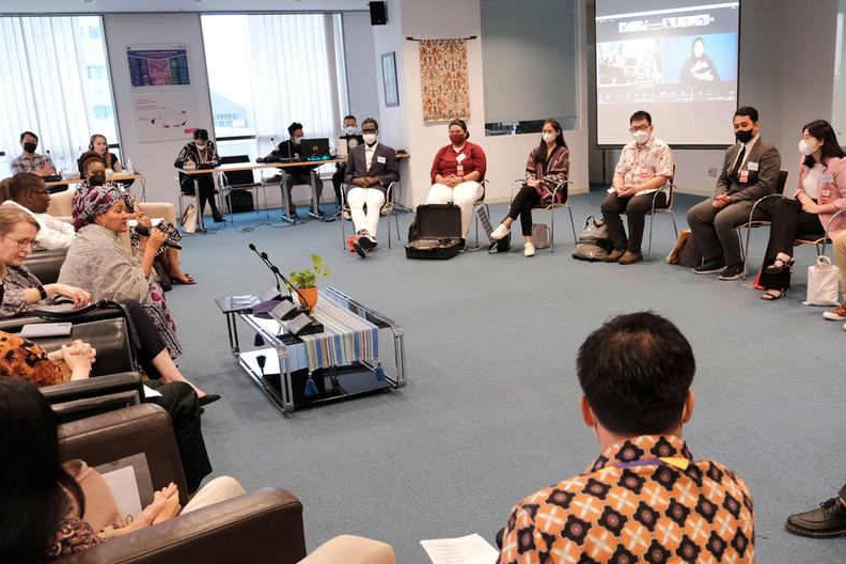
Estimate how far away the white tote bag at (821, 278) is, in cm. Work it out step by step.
Edges: (821, 255), (821, 306)
True size ≈ 34.0 cm
Apparent size = 306 - 255 = 51 px
Focal length ≈ 810 px
Depth = focal length * true size / apparent size = 810 * 34.0 / 51 = 540.0 cm
